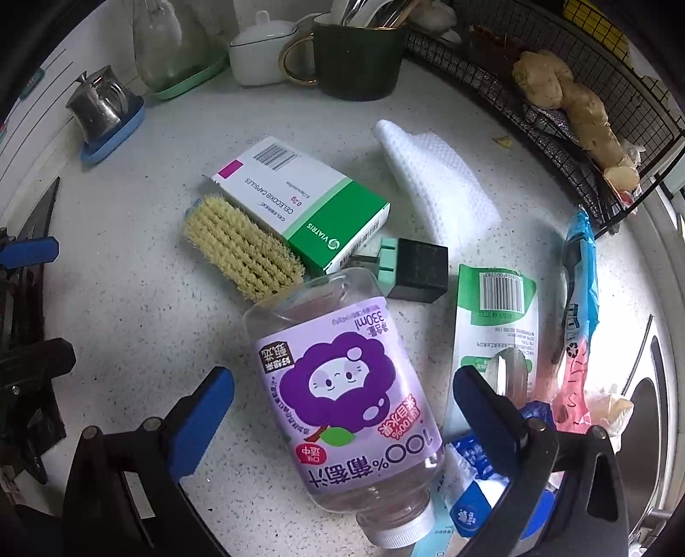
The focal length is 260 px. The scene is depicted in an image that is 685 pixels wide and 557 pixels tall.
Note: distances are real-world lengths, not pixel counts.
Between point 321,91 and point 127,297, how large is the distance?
0.273 meters

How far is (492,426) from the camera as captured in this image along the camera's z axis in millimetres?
69

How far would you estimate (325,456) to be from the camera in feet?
0.288

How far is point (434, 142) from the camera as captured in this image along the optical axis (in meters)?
0.162

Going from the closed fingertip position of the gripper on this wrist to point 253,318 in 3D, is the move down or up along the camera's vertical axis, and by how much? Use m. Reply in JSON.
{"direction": "up", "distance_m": 0.025}

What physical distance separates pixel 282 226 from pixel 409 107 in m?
0.198

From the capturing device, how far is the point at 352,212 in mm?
146

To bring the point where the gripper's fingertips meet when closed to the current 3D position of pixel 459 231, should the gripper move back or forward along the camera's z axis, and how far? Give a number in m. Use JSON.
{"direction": "forward", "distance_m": 0.029}

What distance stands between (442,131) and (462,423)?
249 mm

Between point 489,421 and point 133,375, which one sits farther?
point 133,375

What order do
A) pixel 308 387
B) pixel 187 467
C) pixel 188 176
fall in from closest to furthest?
pixel 187 467 → pixel 308 387 → pixel 188 176

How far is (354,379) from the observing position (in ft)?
0.313

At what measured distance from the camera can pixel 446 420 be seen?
5.23 inches

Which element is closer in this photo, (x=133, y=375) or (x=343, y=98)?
(x=133, y=375)

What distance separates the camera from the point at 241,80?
21.0 centimetres

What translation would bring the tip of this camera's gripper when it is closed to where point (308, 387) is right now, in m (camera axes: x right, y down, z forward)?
(-0.015, 0.000, -0.035)

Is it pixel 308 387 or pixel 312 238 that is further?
pixel 312 238

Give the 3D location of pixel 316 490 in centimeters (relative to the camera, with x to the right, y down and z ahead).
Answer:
(-1.1, 8.3, 8.4)

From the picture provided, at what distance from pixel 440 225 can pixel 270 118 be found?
192 millimetres

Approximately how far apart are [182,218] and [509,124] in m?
0.357

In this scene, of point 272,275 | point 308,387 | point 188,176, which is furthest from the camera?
point 188,176

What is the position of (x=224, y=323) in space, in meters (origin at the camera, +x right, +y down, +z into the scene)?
(-0.077, 0.021, 0.155)

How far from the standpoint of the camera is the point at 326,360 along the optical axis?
3.83 inches

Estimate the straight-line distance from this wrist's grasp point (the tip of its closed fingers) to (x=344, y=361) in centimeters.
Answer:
3.4

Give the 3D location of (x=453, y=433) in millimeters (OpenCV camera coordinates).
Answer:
(65, 84, 127)

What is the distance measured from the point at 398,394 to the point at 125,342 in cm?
20.4

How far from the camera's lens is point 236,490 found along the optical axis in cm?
12.6
